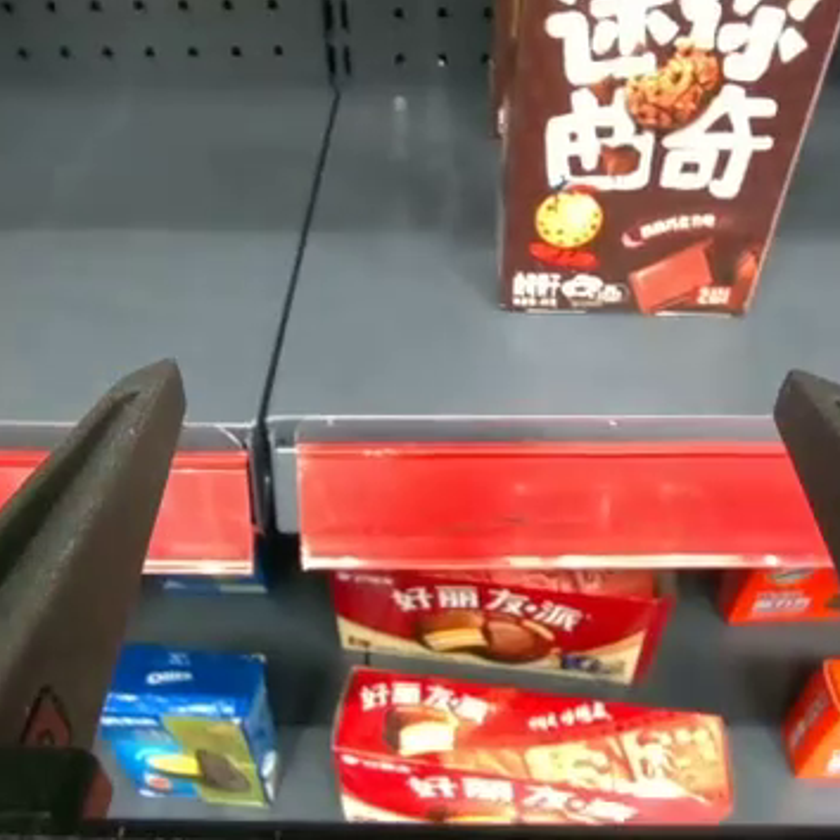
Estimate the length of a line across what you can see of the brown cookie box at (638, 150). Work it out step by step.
Physical size ≈ 9.2 cm
Endpoints: (504, 150), (798, 150)
Size in pixels = 798 - 504 = 294 px
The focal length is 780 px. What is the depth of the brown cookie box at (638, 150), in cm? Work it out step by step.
Depth = focal length · physical size / size in pixels = 780 · 9.2 / 294 = 24.4 cm
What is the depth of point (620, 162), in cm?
24.8
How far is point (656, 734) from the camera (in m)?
0.476
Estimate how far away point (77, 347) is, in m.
0.273
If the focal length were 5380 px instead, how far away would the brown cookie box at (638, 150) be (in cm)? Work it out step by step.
Depth = focal length · physical size / size in pixels = 5380 · 9.2 / 294 = 168.4 cm
